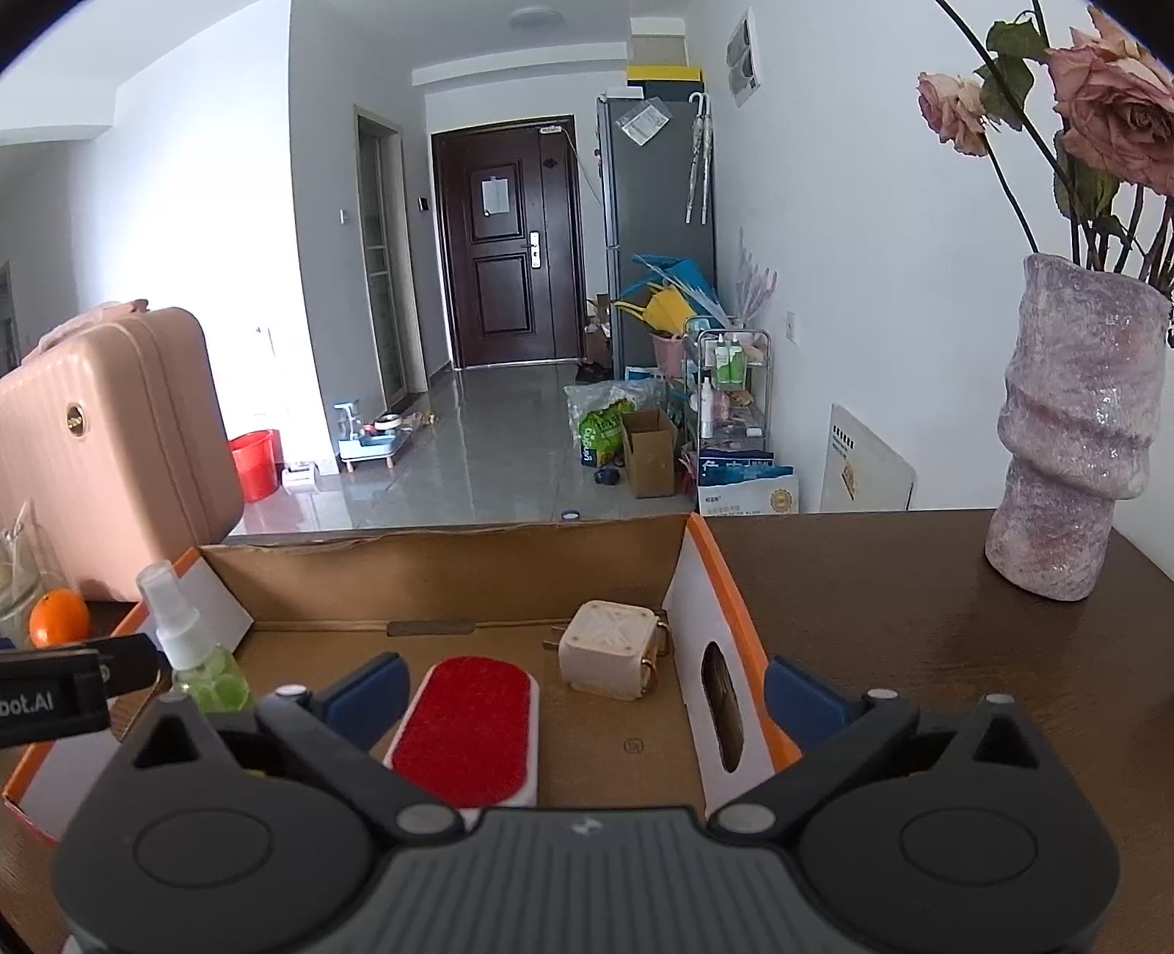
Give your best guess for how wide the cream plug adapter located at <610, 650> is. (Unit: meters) approx. 0.048 meters
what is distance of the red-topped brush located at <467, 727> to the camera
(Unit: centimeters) approx. 19.3 centimeters
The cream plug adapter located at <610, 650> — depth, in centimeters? approx. 26.0 centimeters
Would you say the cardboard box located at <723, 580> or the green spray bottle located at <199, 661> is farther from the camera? the cardboard box
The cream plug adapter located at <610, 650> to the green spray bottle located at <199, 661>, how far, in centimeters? approx. 18.6 centimeters
